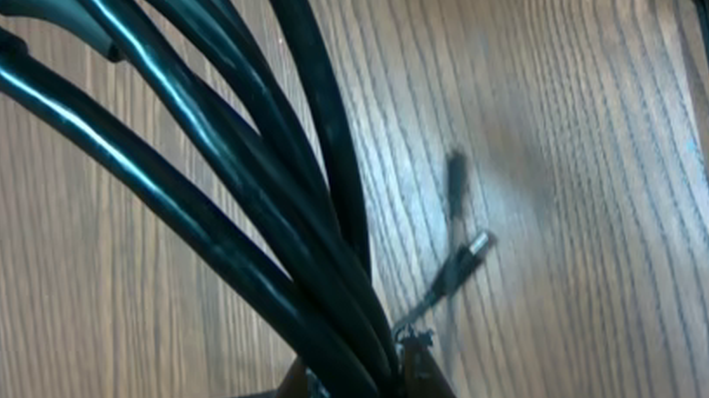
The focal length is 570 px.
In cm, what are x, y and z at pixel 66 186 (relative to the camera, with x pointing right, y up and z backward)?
(-19.1, 0.9, -38.2)

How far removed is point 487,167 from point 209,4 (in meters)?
0.25

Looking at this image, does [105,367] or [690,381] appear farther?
[105,367]

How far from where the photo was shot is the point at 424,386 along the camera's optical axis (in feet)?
0.24

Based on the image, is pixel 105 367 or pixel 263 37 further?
pixel 105 367

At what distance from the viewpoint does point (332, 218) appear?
7.8cm

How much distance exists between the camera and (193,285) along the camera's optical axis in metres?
0.35

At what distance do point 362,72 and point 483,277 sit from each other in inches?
5.27

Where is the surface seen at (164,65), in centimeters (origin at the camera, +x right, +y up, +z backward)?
(-2.2, 1.6, -6.5)

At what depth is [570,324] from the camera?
0.943ft

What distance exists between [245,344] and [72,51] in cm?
23.0

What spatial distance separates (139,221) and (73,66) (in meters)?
0.12

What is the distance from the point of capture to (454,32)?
309mm

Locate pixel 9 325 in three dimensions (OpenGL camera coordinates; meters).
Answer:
(-0.231, -0.085, -0.392)

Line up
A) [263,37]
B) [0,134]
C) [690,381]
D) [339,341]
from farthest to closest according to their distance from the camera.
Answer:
[0,134] > [263,37] > [690,381] > [339,341]

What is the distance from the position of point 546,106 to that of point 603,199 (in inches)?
2.21

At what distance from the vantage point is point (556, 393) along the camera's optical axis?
289 millimetres

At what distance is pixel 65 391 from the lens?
1.237ft

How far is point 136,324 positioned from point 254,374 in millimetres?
85

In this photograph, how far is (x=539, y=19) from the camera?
0.30 m

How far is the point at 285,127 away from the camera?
0.07 metres

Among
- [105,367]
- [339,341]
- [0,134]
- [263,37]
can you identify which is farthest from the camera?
[0,134]

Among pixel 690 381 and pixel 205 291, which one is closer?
pixel 690 381
